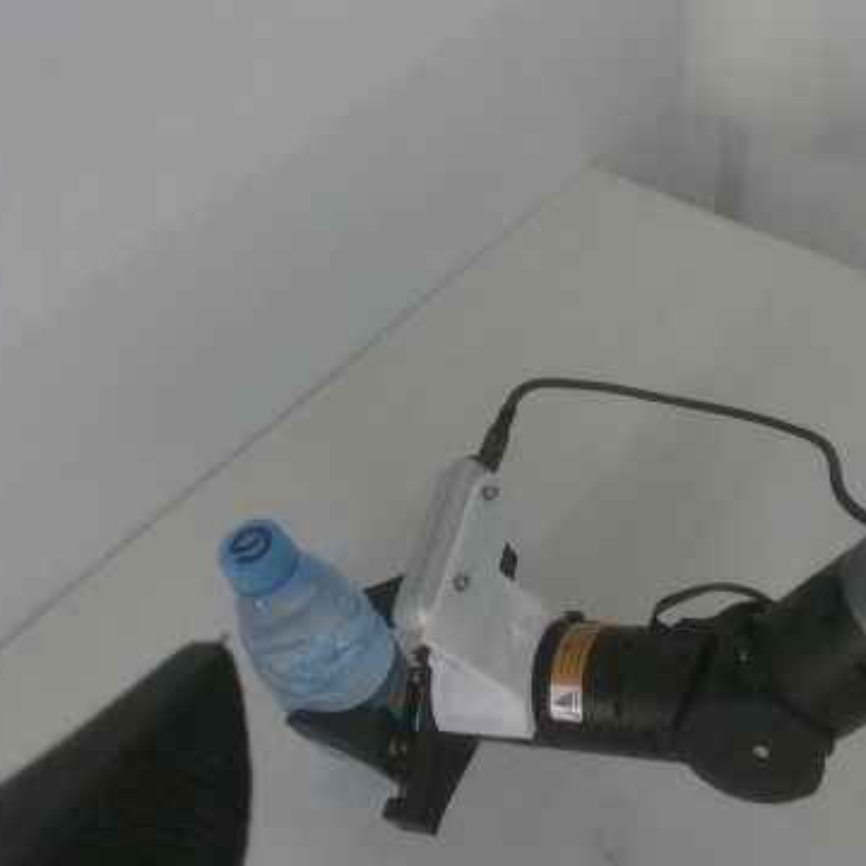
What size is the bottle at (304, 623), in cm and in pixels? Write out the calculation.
Actual size ≈ 9.9 cm
Endpoints: (236, 528), (360, 702)
Size in the image = √((360 − 236)² + (702 − 528)²) = 214 px
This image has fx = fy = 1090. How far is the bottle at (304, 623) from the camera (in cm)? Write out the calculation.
Depth = focal length × actual size / size in the image = 1090 × 9.9 / 214 = 50.4 cm
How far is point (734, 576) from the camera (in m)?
0.65
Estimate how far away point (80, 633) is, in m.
0.69
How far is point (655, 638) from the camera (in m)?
0.45
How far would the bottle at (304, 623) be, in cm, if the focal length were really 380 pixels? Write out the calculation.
Depth = focal length × actual size / size in the image = 380 × 9.9 / 214 = 17.6 cm
